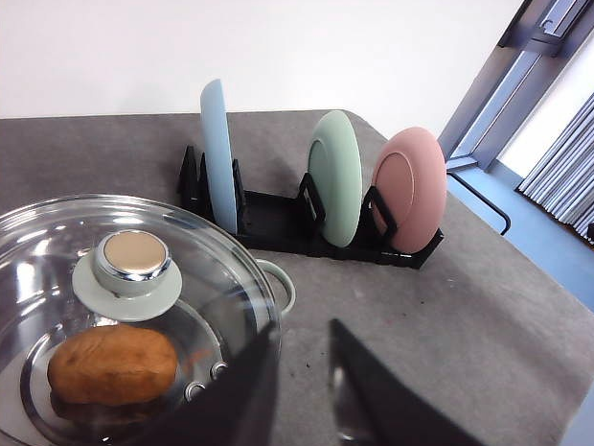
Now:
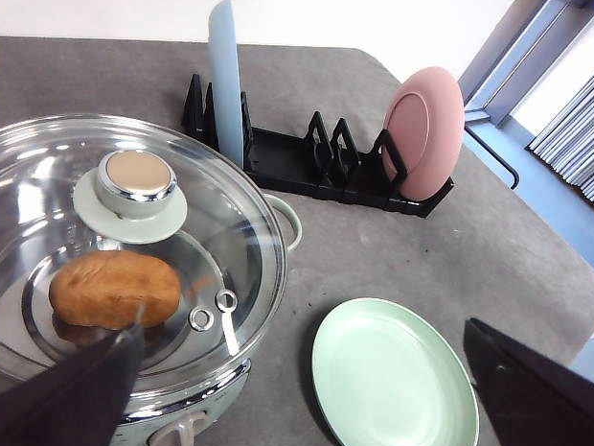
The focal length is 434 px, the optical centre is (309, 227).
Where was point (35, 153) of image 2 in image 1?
[35, 235]
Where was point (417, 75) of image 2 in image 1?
[399, 135]
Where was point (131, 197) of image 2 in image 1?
[128, 277]
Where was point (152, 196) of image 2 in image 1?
[148, 274]
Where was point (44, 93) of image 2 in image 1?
[44, 170]
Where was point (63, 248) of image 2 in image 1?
[61, 325]
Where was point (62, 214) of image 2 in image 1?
[61, 290]
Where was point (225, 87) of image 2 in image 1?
[217, 157]
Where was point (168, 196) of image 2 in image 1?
[163, 273]
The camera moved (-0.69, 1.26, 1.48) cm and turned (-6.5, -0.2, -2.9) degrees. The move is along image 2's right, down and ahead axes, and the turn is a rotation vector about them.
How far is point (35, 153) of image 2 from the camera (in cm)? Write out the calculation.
Same point in image 1: (35, 235)
Lens distortion: small
Without the rotation = (35, 235) rotated by (6.5, 0.2, 2.9) degrees = (37, 172)
Parallax in y = 172 - 153 = 19 px
Pixels from centre = 172 - 227 = -55 px
Depth = (focal length · move down - pixels from centre · move ahead) / parallax = (434 · 1.26 - (-55) · 1.48) / 19 = (546.84 - (-81.4)) / 19 = 628.24 / 19 = 33.1 cm
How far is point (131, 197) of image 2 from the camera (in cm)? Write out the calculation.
Same point in image 1: (128, 277)
Lens distortion: small
Without the rotation = (128, 277) rotated by (6.5, 0.2, 2.9) degrees = (130, 218)
Parallax in y = 218 - 197 = 21 px
Pixels from centre = 218 - 227 = -9 px
Depth = (focal length · move down - pixels from centre · move ahead) / parallax = (434 · 1.26 - (-9) · 1.48) / 21 = (546.84 - (-13.32)) / 21 = 560.16 / 21 = 26.7 cm
